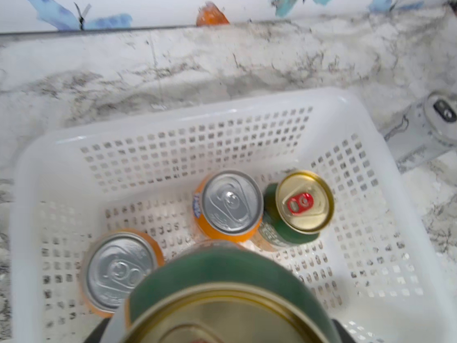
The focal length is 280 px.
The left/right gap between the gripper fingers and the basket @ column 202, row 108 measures 1.4 centimetres to the left.
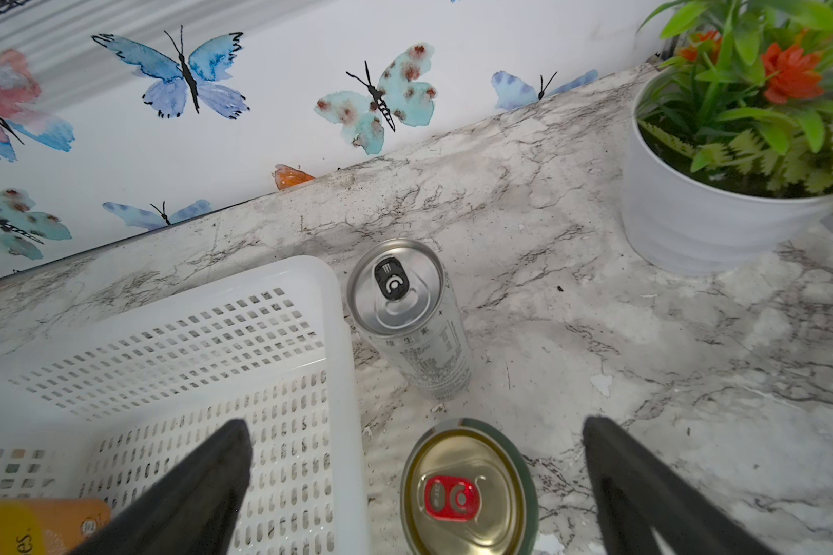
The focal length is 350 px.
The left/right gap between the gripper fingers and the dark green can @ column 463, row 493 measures 2.3 centimetres to the right.
